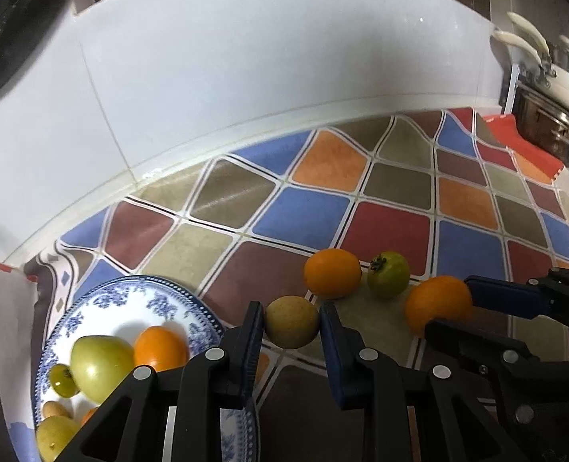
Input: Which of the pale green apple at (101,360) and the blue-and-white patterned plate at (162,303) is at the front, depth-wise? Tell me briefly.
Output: Closer: the pale green apple
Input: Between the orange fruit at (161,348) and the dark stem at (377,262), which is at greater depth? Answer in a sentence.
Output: It would be the dark stem.
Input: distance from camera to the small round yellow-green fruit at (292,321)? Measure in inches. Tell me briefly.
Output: 4.3 in.
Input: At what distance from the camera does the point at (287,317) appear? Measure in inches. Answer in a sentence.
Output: The depth is 4.4 in.
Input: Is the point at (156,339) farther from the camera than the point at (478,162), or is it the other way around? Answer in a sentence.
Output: The point at (478,162) is further away.
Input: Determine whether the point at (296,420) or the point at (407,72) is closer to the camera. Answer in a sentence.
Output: I'd say the point at (296,420).
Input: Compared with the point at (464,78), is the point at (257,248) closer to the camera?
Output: Yes.
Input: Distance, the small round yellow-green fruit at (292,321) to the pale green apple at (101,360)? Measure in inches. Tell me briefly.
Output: approx 4.4 in
